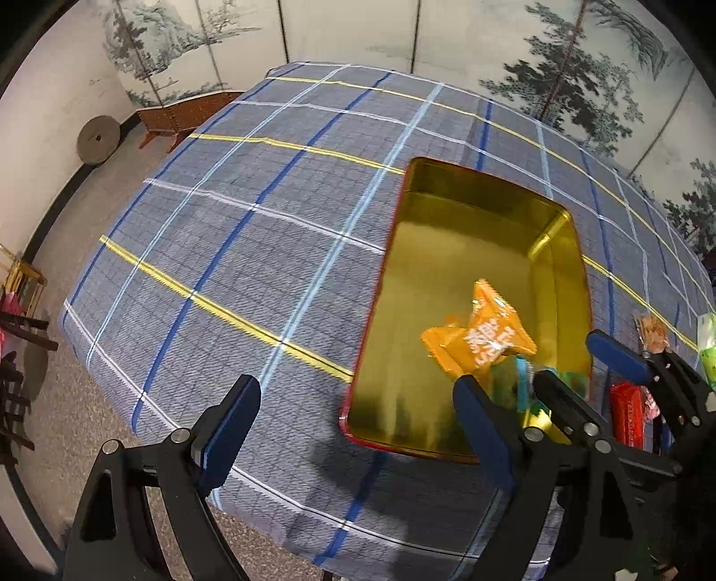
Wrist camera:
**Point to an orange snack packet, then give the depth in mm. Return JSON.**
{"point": [483, 335], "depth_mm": 165}

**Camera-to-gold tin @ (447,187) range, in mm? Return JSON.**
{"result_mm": 247}

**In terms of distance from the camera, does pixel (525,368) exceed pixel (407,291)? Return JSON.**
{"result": false}

